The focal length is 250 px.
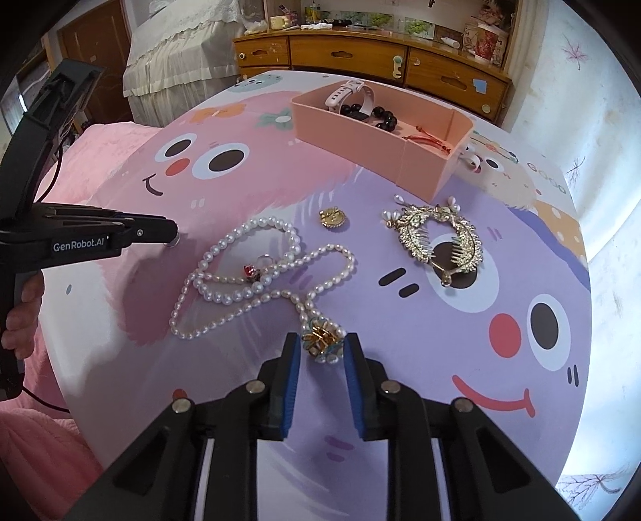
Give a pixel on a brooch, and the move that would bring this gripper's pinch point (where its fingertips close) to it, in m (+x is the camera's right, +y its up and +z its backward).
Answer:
(331, 217), offset (0.007, 0.080, -0.051)

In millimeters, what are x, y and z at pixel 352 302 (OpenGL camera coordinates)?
(20, -17, -153)

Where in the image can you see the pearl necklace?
(240, 281)

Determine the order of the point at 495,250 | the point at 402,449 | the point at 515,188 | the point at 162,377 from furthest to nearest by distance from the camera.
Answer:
the point at 515,188, the point at 495,250, the point at 162,377, the point at 402,449

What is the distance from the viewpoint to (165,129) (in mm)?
308

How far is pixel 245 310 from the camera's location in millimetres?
152

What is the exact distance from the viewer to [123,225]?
0.105 metres

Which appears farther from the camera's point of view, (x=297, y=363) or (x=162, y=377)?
(x=162, y=377)

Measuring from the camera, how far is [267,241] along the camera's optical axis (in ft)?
0.583

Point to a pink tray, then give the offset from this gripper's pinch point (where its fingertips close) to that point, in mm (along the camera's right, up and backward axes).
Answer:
(361, 140), offset (34, 157, -64)

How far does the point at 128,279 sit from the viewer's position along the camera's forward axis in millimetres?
168

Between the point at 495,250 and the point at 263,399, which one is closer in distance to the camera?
the point at 263,399

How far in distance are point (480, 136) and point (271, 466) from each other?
442 mm

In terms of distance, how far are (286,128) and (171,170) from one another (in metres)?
0.150

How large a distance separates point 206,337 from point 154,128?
88.5cm

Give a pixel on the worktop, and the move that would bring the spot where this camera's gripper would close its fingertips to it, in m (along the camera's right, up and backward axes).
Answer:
(421, 341), offset (0.061, -0.004, -0.010)

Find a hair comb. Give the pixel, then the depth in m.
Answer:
(441, 241), 0.174 m

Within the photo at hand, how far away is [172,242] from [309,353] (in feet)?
0.472

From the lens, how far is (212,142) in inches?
10.13

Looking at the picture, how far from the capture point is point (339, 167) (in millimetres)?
216

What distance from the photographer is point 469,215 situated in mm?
187

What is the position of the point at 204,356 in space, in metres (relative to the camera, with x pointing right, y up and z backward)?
(-0.075, -0.051, -0.138)
